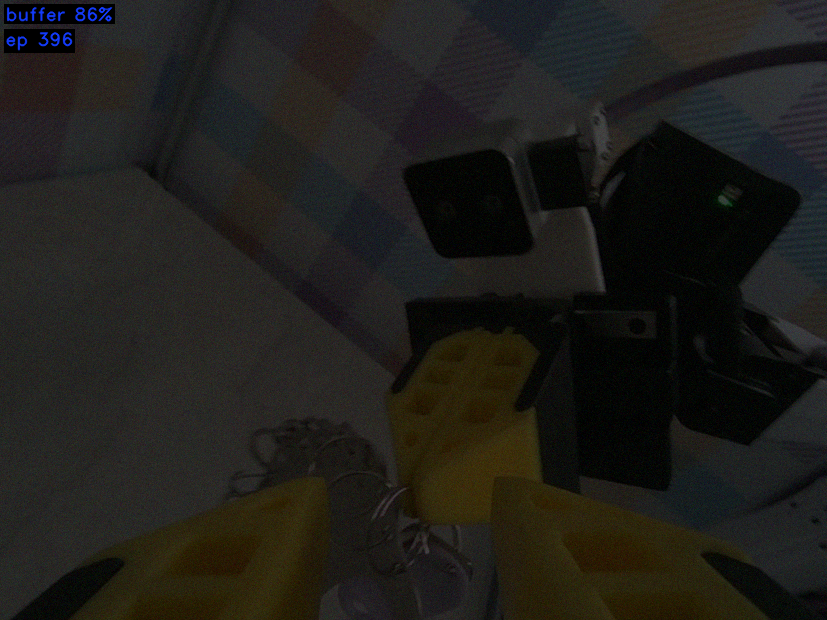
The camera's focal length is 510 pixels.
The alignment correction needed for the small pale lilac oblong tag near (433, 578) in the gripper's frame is 0.007 m right and 0.057 m down.
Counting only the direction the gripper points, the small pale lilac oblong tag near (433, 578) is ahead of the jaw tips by 0.026 m.
